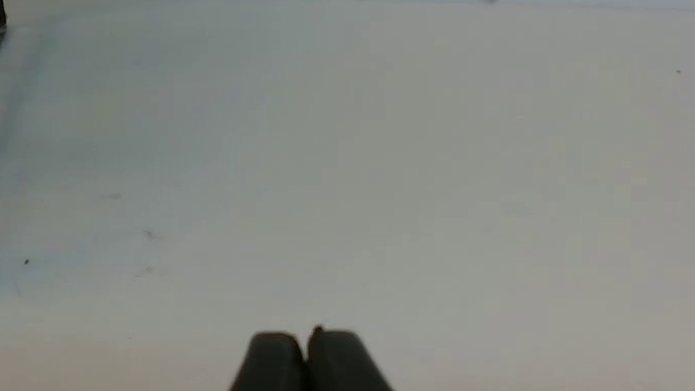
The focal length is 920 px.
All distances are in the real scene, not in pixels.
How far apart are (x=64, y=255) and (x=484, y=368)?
17.0 centimetres

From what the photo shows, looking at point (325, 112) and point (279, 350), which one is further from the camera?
point (325, 112)

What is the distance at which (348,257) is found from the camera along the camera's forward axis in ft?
1.254

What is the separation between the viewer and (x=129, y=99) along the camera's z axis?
0.472m

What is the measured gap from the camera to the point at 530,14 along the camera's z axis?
0.587 m

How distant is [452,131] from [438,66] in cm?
6.8

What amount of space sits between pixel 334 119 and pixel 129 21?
160 mm

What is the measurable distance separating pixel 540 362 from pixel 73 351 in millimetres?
168

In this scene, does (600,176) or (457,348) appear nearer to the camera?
(457,348)

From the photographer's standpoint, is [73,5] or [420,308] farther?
[73,5]

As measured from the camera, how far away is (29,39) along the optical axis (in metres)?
0.518

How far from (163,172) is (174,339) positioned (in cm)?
10.9

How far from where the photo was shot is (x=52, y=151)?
1.405 ft

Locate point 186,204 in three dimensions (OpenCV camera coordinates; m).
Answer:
(-0.071, 0.004, 0.403)

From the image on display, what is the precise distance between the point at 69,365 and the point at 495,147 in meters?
0.234

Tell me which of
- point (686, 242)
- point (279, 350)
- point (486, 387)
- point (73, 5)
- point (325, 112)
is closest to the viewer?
point (279, 350)

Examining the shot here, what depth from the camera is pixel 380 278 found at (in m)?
0.373

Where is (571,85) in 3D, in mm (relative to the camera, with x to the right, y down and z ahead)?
(122, -61, 517)

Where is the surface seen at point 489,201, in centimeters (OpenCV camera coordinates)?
(6.3, 0.3, 42.1)

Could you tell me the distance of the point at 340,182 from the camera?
0.427m

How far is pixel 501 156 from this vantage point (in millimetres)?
453

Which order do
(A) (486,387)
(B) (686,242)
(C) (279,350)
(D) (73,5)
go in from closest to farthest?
(C) (279,350) → (A) (486,387) → (B) (686,242) → (D) (73,5)

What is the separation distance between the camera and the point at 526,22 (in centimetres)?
57.8
